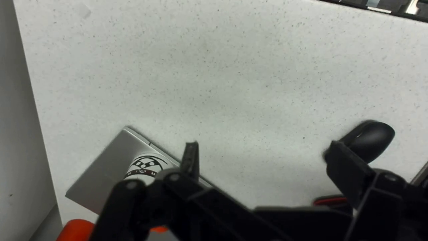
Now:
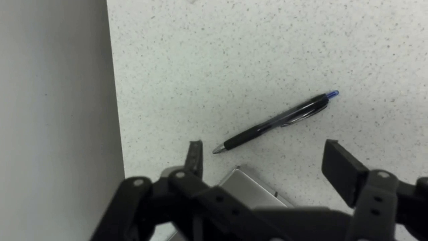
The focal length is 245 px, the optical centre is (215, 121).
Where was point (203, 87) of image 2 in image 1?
[97, 74]
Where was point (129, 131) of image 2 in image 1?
[43, 101]
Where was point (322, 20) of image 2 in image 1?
[169, 42]
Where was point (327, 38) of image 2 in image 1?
[173, 53]
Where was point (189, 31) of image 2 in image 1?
[84, 36]
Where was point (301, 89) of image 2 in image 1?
[161, 81]
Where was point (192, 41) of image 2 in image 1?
[87, 43]
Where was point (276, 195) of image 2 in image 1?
[150, 144]
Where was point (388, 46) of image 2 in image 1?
[204, 61]
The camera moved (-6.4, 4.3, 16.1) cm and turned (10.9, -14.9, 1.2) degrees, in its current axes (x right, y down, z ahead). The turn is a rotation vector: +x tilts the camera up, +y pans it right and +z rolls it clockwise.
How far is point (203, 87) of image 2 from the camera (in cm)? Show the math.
In image 1: (97, 74)
Lens distortion: small
Corrected for the turn = (97, 74) rotated by (-10.9, 14.9, -1.2) degrees = (169, 125)
Shift in y = 125 - 87 = 38 px
Pixels from centre = 125 - 121 = 4 px
Depth = (focal length * move down - pixels from centre * move ahead) / shift = (245 * 4.3 - 4 * 16.1) / 38 = (1053.5 - 64.4) / 38 = 989.1 / 38 = 26.0 cm
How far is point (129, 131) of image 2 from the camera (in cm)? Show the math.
In image 1: (43, 101)
Lens distortion: small
Corrected for the turn = (43, 101) rotated by (-10.9, 14.9, -1.2) degrees = (125, 150)
Shift in y = 150 - 131 = 19 px
Pixels from centre = 150 - 121 = 29 px
Depth = (focal length * move down - pixels from centre * move ahead) / shift = (245 * 4.3 - 29 * 16.1) / 19 = (1053.5 - 466.9) / 19 = 586.6 / 19 = 30.9 cm
